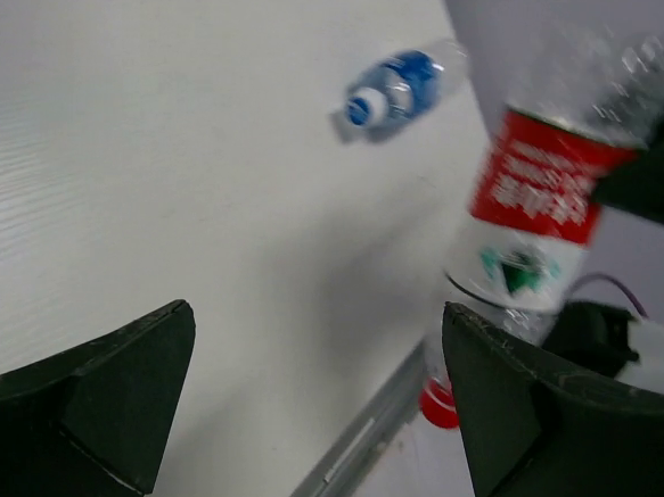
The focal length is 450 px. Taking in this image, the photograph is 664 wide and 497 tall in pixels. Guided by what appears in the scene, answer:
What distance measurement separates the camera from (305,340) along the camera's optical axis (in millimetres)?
333

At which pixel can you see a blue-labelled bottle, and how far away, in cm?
[392,89], 40.5 cm

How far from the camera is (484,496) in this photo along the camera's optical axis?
105 millimetres

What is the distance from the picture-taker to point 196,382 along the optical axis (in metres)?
0.264

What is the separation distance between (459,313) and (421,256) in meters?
0.345

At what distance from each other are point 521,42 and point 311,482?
2.154ft

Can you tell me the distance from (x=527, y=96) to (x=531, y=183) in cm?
4.0

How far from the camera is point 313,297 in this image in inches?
13.64

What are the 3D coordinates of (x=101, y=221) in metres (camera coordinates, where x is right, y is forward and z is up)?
(-0.124, 0.240, 0.015)

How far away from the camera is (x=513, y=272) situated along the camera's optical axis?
22.1 centimetres

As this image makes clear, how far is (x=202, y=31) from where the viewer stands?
1.010 ft

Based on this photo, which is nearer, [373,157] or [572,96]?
[572,96]

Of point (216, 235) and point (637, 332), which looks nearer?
point (216, 235)

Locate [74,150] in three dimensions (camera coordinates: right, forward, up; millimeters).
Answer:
(-135, 235, 51)

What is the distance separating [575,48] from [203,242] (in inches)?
8.80

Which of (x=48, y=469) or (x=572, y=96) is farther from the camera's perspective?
(x=572, y=96)

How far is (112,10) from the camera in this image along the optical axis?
0.861 ft

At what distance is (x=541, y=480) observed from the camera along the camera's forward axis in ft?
0.251
